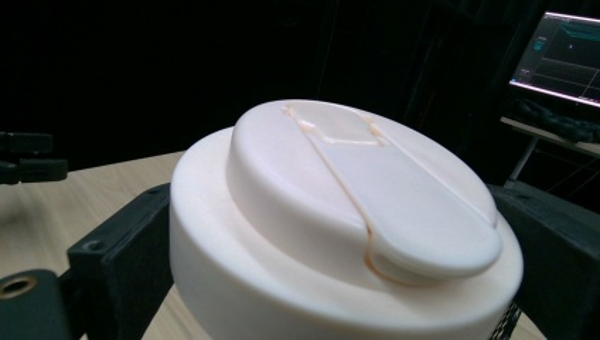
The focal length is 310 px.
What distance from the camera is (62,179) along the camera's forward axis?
345 millimetres

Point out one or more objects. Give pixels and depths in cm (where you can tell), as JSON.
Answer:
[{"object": "lid", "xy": [354, 206]}, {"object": "lit monitor", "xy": [566, 48], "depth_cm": 143.9}]

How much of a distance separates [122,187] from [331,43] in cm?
139.9

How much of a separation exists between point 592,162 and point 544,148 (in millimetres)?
218

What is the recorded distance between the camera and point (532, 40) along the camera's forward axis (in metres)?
1.502

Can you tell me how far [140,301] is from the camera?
0.222 feet

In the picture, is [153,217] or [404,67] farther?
[404,67]

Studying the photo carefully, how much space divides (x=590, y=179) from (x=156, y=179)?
2118 millimetres

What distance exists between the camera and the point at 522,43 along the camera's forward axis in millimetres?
1504

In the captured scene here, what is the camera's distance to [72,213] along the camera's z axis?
425mm

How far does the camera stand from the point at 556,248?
0.067 m

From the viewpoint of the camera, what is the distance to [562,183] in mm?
1720

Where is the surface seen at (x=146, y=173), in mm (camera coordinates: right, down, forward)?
(-274, 6, 548)

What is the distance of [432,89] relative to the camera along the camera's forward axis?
1926mm

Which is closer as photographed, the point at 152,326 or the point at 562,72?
the point at 152,326

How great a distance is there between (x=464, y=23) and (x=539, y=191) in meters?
1.007

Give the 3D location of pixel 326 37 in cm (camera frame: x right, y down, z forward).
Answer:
(13.4, -66.5, 154.3)

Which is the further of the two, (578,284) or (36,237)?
(36,237)
